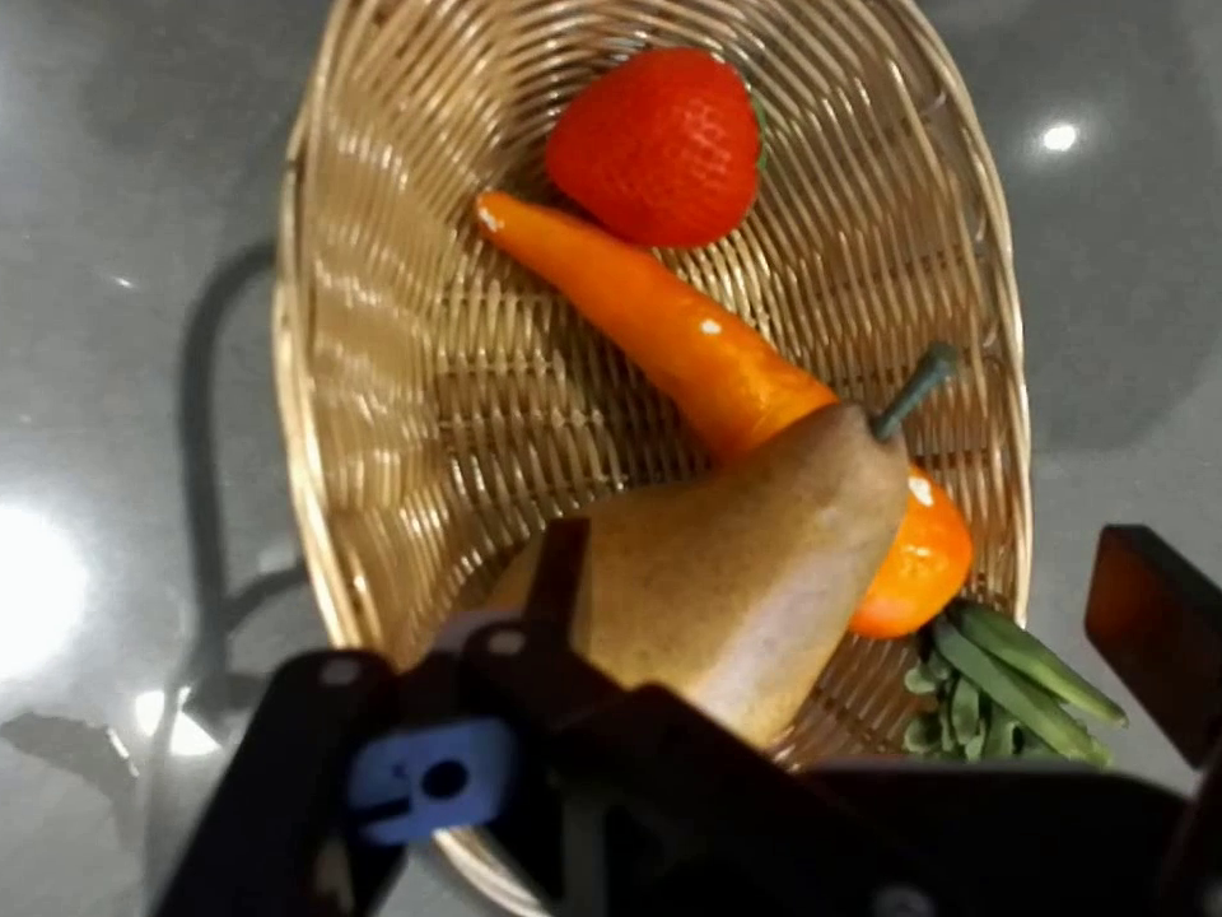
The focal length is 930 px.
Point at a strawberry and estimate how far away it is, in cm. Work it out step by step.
Pixel: (661, 147)
Edge pixels: (546, 147), (760, 147)
Apparent span = 760 - 546 = 214 px
Actual span ≈ 4.7 cm
Depth = focal length * actual span / apparent span = 930 * 4.7 / 214 = 20.4 cm
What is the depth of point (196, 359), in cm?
20.6
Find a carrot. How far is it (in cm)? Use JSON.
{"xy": [648, 299], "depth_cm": 21.0}
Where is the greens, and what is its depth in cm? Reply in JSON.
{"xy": [1004, 693], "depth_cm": 20.4}
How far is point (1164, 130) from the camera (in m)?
0.31
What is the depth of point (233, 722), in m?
0.21
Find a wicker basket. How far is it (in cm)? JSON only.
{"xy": [368, 320], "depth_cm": 19.2}
